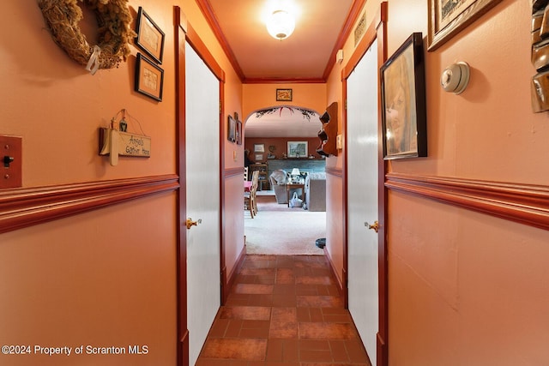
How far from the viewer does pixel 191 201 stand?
1.65 metres

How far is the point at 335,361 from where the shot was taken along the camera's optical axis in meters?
1.73

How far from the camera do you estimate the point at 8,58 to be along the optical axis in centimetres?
55

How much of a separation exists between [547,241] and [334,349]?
65.4 inches

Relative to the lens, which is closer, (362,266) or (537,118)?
(537,118)

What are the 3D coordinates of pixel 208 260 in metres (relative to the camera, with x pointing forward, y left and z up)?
(2.02, 0.49, -0.58)

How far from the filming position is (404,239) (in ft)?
4.00

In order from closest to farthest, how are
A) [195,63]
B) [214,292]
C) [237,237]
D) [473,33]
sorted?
[473,33] → [195,63] → [214,292] → [237,237]

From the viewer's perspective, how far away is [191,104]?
5.41ft

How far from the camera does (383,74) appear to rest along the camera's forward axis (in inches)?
51.9

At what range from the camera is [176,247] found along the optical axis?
1428 millimetres

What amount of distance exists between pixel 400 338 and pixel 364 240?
0.64 m

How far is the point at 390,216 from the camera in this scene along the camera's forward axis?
1.38m

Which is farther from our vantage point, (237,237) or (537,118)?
(237,237)

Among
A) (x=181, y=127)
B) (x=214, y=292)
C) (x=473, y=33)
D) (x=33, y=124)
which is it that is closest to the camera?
(x=33, y=124)

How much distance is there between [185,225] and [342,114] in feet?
5.40

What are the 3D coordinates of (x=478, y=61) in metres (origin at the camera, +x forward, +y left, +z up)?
(0.72, -0.54, 0.33)

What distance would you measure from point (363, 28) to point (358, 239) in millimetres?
1465

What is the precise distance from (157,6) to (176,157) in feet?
2.25

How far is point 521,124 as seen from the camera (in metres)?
0.59

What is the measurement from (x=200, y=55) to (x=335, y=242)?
2.15 meters

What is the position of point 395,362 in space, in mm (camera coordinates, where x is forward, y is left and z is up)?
(1335, -599, -885)

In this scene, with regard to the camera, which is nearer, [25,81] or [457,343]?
[25,81]
